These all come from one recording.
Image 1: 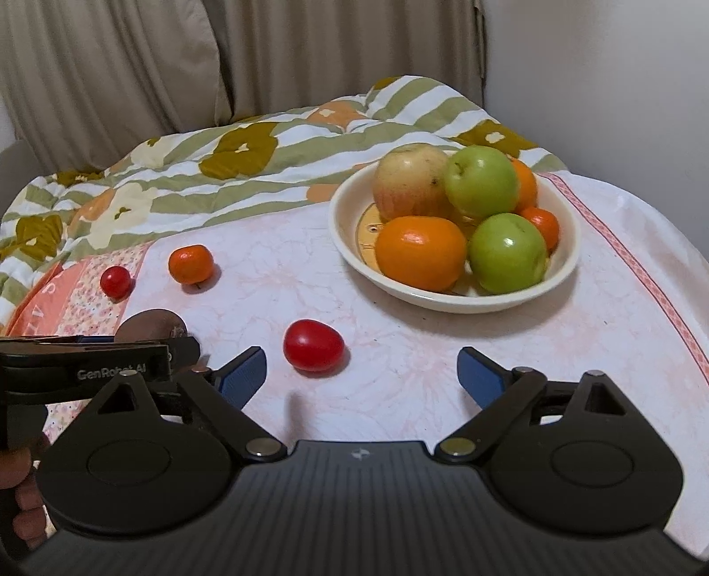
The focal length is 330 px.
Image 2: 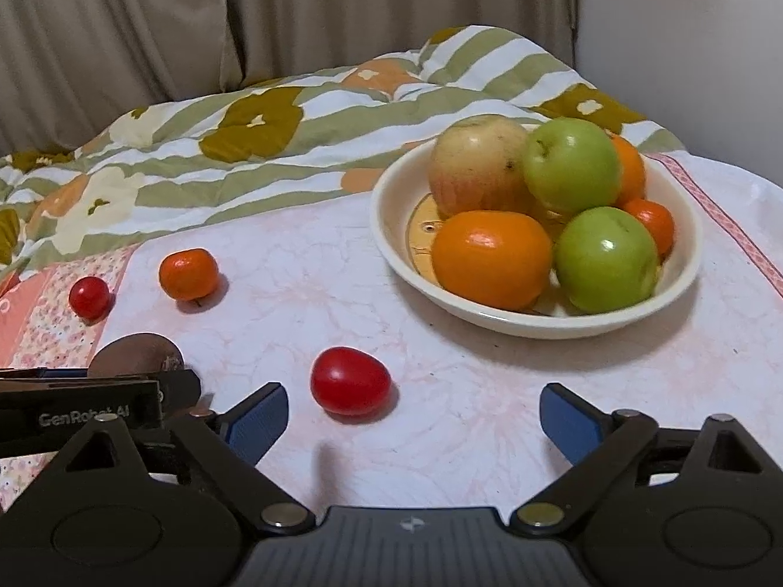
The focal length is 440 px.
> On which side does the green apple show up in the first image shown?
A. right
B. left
A
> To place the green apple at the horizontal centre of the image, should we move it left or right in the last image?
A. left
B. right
A
